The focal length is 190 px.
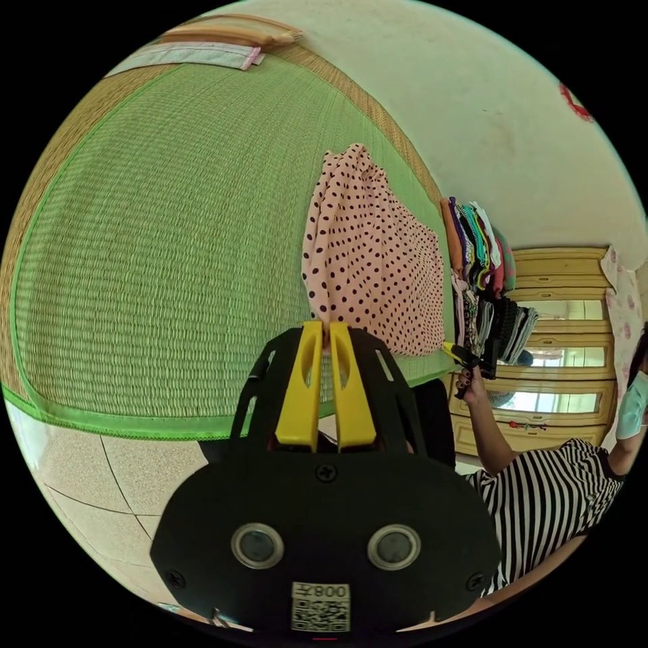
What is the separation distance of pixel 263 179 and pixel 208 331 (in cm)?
24.9

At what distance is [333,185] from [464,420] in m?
2.652

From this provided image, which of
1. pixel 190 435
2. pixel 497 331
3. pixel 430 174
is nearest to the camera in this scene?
pixel 190 435

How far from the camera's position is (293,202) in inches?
11.16

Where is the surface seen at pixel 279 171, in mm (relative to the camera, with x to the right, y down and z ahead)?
(-80, -274, 256)

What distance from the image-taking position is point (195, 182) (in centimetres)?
17.1

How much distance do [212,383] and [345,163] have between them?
0.467m

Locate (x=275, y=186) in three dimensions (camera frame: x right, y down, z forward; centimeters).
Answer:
(-8.3, -23.8, 25.6)

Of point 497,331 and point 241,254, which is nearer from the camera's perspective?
point 241,254

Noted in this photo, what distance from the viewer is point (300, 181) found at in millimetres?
286

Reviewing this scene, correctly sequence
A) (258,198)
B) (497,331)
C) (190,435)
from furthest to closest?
1. (497,331)
2. (258,198)
3. (190,435)

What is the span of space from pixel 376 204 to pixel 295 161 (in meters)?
0.218

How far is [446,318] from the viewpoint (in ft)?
3.261

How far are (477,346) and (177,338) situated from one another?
63.32 inches

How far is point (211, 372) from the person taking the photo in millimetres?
204

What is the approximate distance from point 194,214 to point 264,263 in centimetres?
12.2

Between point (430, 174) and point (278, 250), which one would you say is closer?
point (278, 250)

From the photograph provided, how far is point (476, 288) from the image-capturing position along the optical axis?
1278 millimetres

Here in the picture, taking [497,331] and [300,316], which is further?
[497,331]

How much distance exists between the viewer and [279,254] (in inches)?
10.81

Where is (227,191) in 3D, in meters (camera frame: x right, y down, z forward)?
(-0.140, -0.198, 0.207)

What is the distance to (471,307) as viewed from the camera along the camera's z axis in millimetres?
1100

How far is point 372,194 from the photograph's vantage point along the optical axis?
395 mm
